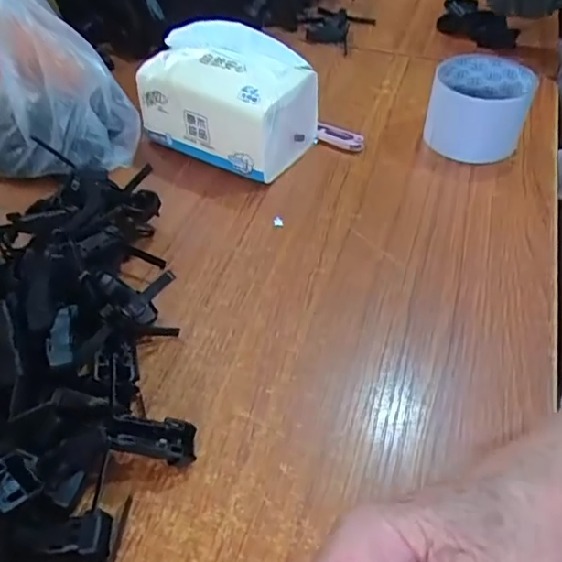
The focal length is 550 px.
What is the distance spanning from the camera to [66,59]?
43.8 centimetres

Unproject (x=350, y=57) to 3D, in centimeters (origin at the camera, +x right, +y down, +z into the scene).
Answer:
(7.9, -25.5, 63.0)

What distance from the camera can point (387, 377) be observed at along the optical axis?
342 mm

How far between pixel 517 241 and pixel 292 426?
22.9 cm

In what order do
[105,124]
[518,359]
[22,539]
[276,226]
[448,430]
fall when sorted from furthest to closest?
1. [105,124]
2. [276,226]
3. [518,359]
4. [448,430]
5. [22,539]

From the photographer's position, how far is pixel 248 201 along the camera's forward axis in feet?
1.487

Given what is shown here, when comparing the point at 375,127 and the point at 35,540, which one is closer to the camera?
the point at 35,540

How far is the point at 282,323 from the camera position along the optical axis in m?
0.367

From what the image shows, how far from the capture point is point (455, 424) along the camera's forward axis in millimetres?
318

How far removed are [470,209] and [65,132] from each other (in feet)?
1.084

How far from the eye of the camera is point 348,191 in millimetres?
464

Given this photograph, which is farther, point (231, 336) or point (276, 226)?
point (276, 226)

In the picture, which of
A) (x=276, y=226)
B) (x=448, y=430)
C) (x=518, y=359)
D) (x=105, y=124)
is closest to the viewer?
(x=448, y=430)

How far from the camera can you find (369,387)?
33.5 cm

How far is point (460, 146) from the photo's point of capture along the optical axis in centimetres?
56.6

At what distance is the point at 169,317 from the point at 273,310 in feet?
0.226

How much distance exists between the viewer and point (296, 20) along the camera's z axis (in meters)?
0.673

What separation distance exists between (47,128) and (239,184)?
0.159 meters

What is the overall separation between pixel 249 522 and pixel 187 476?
42 millimetres

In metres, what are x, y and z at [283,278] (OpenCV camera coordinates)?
(0.002, -0.002, 0.398)

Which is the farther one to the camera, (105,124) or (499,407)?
(105,124)

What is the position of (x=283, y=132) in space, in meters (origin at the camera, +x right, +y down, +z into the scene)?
(0.002, -0.121, 0.451)

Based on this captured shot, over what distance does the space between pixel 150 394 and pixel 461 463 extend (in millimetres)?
181
